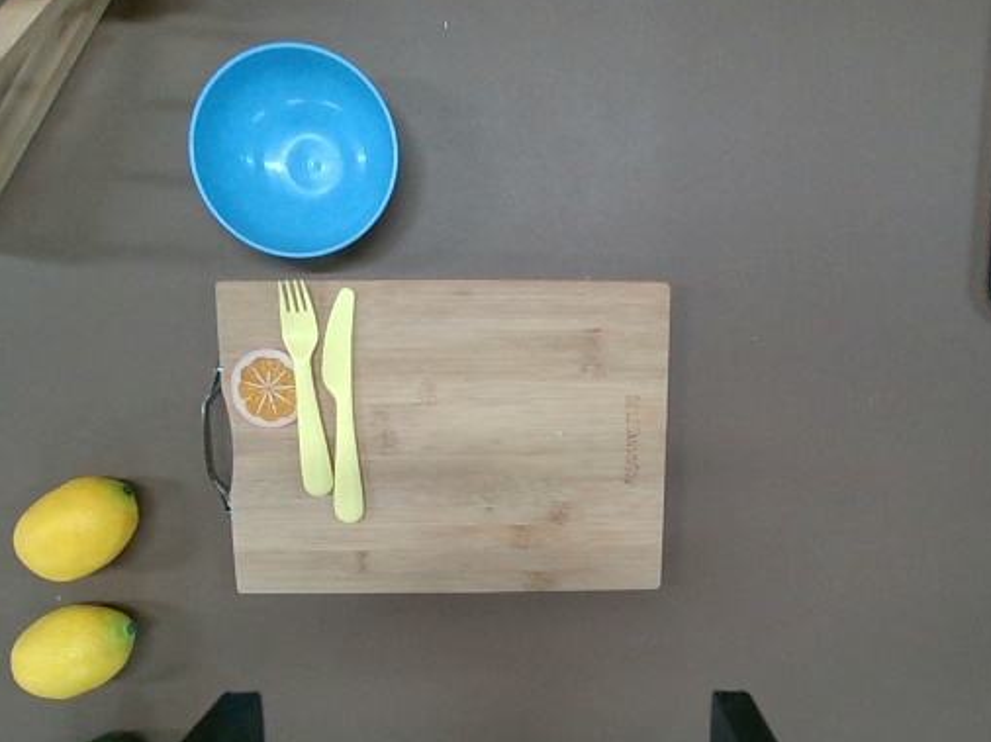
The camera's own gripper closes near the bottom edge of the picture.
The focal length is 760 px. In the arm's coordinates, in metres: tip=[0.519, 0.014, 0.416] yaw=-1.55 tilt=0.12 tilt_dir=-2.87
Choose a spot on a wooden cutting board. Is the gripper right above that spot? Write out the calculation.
Wooden cutting board: pixel (512, 398)
Spot straight below the gripper: (506, 394)
Gap right in the image ≈ 0.005 m
Gap up in the image ≈ -0.003 m
Image right, in the arm's axes = (cos(yaw), sin(yaw)) = (cos(-1.55), sin(-1.55)) = (0.021, -1.000)
Image up, in the arm's axes = (-sin(yaw), cos(yaw)) = (1.000, 0.021)
Move = gap right × image right + gap up × image up = 0.005 × (0.021, -1.000) + (-0.003) × (1.000, 0.021) = (-0.003, -0.005) m
New position = tip + move = (0.519, 0.014) + (-0.003, -0.005) = (0.516, 0.009) m
Length of the move = √((-0.003)² + (-0.005)²) = 0.006 m
Lined up (within 0.02 m)? 0.006 < 0.02, so yes
